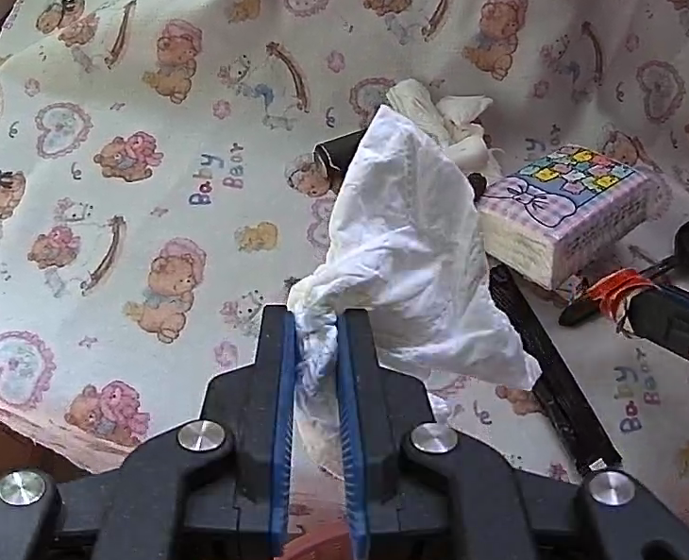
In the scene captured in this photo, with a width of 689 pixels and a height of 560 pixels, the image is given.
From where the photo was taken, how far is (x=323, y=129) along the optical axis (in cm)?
28.6

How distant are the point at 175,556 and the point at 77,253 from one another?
205 mm

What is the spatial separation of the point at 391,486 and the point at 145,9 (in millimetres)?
264

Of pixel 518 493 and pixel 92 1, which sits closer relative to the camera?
pixel 518 493

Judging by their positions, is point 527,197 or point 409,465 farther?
point 527,197

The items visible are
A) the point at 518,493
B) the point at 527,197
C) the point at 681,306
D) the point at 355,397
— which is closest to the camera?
the point at 518,493

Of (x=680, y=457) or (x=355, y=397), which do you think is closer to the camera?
(x=355, y=397)

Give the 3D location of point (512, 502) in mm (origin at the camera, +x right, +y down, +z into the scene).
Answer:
(23, 31, 72)

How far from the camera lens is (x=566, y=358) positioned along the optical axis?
0.769ft

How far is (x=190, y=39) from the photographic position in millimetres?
266

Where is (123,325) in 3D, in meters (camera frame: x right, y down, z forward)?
(-0.089, 0.021, 0.224)

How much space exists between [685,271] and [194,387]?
238 millimetres

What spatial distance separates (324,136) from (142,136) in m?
0.093

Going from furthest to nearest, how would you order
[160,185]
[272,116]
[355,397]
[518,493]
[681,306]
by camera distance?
1. [272,116]
2. [160,185]
3. [681,306]
4. [355,397]
5. [518,493]

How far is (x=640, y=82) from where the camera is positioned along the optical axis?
28.4 cm

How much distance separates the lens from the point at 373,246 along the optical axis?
0.127 meters

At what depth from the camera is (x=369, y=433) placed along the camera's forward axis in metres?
0.086

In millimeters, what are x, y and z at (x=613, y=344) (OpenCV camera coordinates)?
(118, 32, 238)

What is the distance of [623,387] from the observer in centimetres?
22.7

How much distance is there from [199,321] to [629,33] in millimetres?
262

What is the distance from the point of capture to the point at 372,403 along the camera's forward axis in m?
0.093

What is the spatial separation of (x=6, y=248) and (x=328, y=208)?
0.497 ft

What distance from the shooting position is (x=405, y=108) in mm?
279
